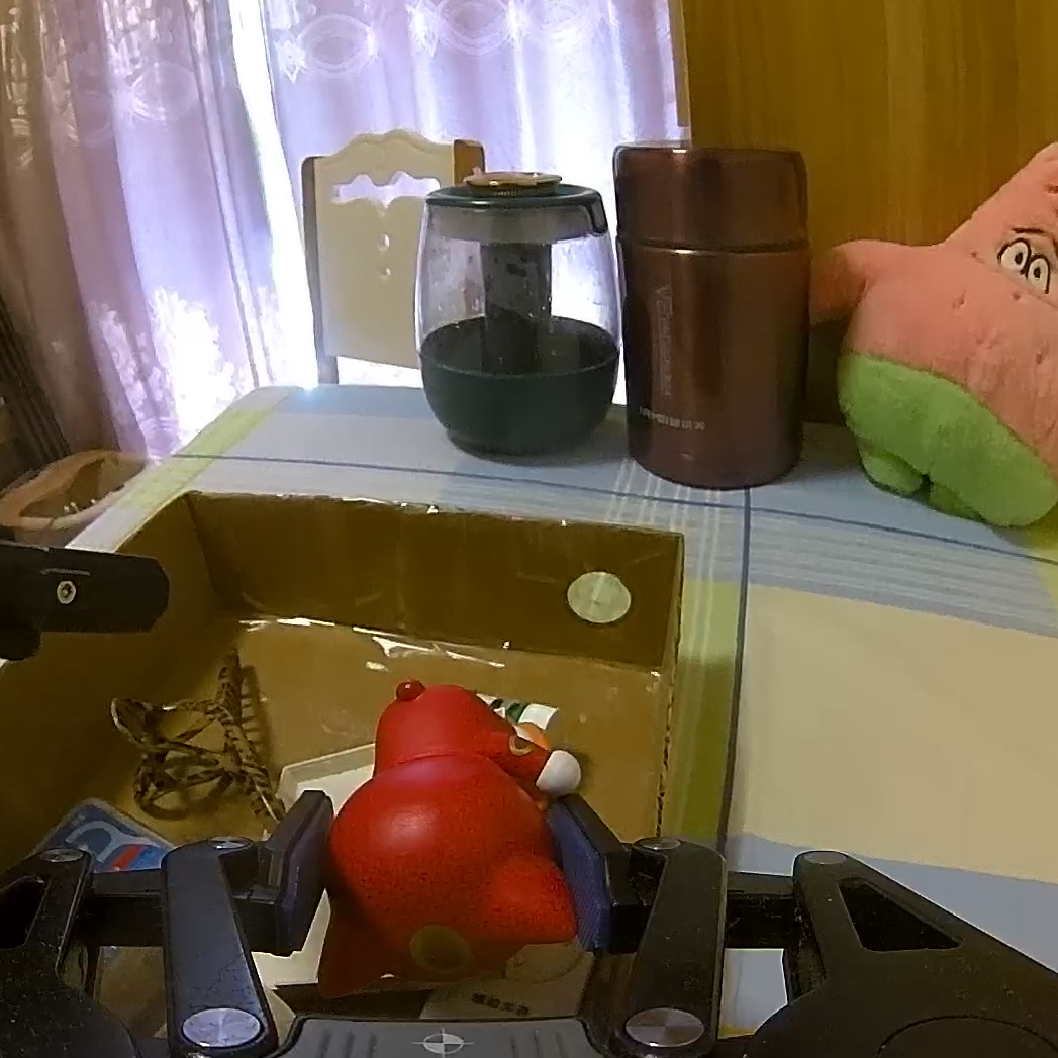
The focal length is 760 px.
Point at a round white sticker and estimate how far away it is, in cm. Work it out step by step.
Pixel: (598, 597)
Edge pixels: (566, 598), (632, 598)
Size in the image = 632 - 566 = 66 px
Real size ≈ 2.6 cm
Distance = focal length × real size / size in the image = 760 × 2.6 / 66 = 29.9 cm
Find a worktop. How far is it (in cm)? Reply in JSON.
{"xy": [899, 739], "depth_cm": 24.9}
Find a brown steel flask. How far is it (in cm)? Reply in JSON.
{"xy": [712, 314], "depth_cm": 35.8}
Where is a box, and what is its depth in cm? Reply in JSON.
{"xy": [424, 557], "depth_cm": 30.2}
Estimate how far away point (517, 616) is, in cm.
30.3
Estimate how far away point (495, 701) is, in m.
0.290
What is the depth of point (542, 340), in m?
0.419
